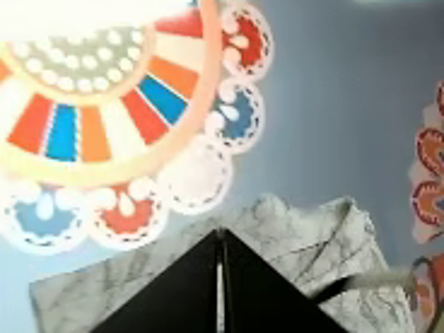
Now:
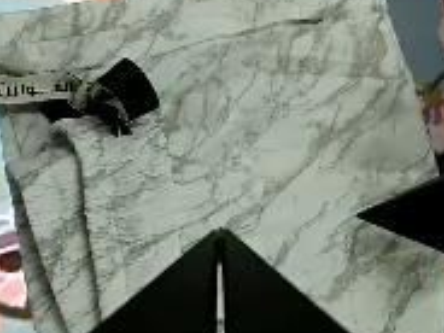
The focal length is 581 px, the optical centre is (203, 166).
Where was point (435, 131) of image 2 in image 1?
[410, 317]
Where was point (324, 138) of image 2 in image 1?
out of view
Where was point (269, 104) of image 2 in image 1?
hidden
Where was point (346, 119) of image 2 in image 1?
hidden
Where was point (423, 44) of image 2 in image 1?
[395, 238]
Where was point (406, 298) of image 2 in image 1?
out of view
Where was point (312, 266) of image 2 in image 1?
out of view
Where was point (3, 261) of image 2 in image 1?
out of view
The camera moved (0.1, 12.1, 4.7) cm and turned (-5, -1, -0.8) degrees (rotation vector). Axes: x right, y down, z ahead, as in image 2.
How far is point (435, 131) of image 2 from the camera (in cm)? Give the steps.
Match in image 1: (410, 317)
Lens distortion: small
Corrected for the turn = (410, 317) rotated by (5, 1, 0.8) degrees = (416, 268)
Parallax in y = 268 - 131 = 137 px
Pixels from centre = 268 - 166 = 102 px
Depth = (focal length * move down - pixels from centre * move ahead) / parallax = (581 * 12.1 - 102 * 4.7) / 137 = (7030.1 - 479.4) / 137 = 6550.7 / 137 = 47.8 cm
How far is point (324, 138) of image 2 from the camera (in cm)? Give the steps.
Match in image 1: out of view, so can't triangulate
Depth by eye ≈ 43.1 cm
